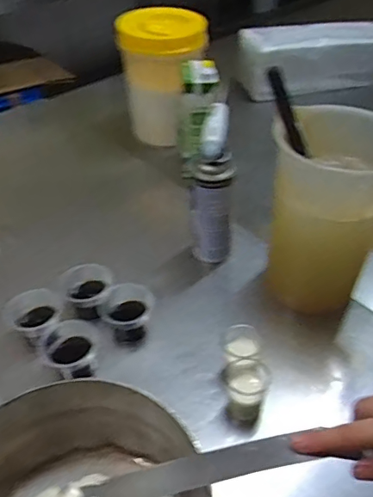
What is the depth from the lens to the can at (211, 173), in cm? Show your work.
Opposite edges: (217, 102), (208, 264)
Actual span across the line of sight ≈ 24.1 cm
Apparent span = √((217 − 208)² + (264 − 102)²) = 162 px
Focal length ≈ 490 px
Depth = focal length × actual span ÷ apparent span = 490 × 24.1 ÷ 162 = 72.9 cm
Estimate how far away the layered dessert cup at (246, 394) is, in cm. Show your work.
Opposite edges: (245, 359), (245, 428)
Actual span across the line of sight ≈ 8.2 cm
Apparent span = 428 − 359 = 69 px
Depth = focal length × actual span ÷ apparent span = 490 × 8.2 ÷ 69 = 58.2 cm
